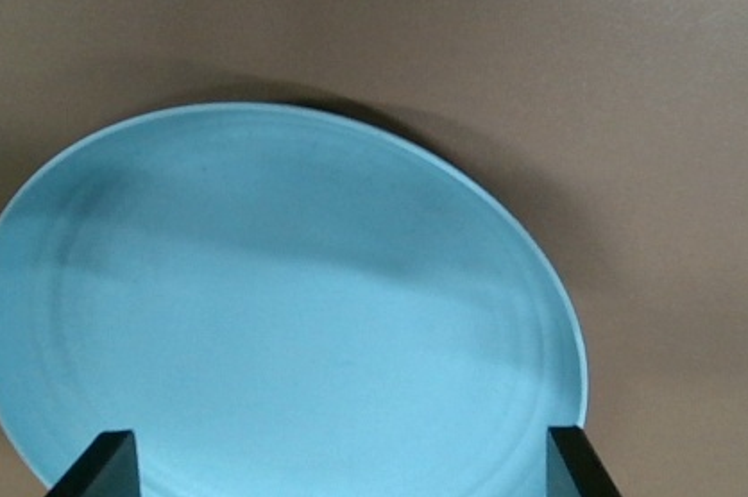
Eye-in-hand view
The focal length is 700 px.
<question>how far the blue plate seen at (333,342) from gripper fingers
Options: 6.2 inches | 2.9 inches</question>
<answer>2.9 inches</answer>
